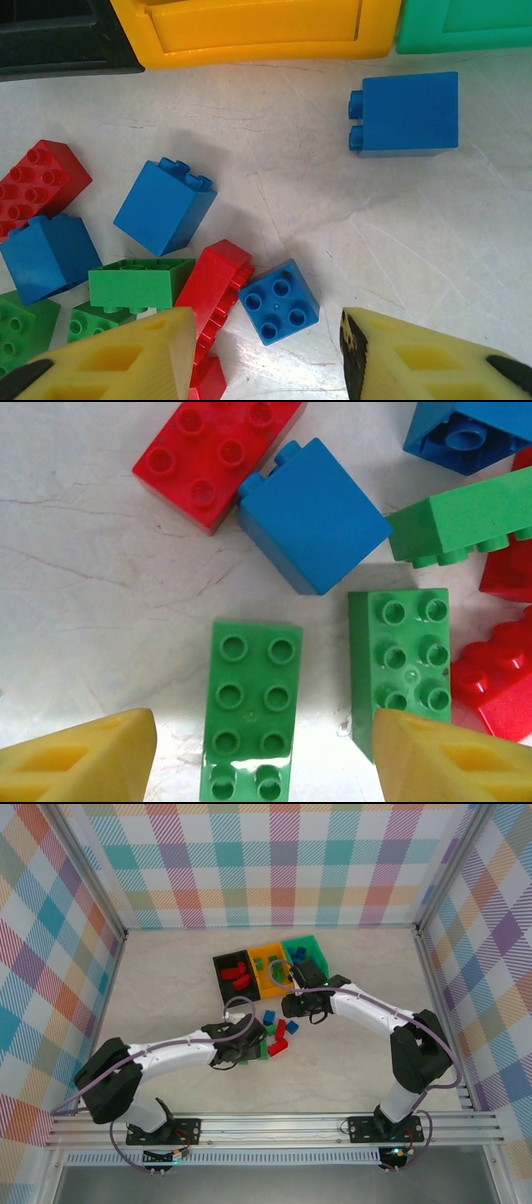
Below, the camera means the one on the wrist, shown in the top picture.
Along the gripper's axis, how far is the small blue brick at (x=279, y=302) ahead of the jaws? Report lengths in mm. A rough figure will do.

57mm

Where is the small blue brick at (x=279, y=302) left-right relative to the gripper fingers, and how far? Report lengths in mm. A rough figure will do.

right 7mm

